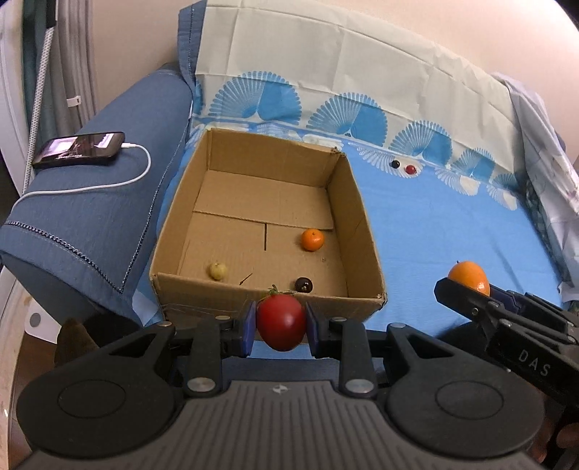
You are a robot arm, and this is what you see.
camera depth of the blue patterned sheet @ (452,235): 25 inches
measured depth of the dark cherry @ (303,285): 16 inches
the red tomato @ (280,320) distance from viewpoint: 5 inches
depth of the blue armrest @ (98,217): 11 inches
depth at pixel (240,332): 4 inches
